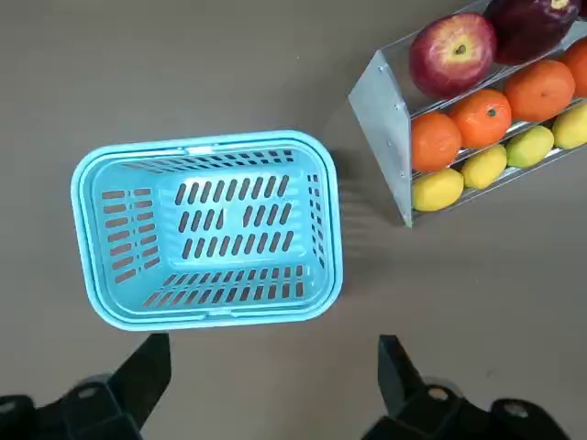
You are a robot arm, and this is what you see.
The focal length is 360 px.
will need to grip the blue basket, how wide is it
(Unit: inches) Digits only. 12.7
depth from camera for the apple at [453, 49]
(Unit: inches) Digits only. 12.9
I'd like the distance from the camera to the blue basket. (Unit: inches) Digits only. 24.1
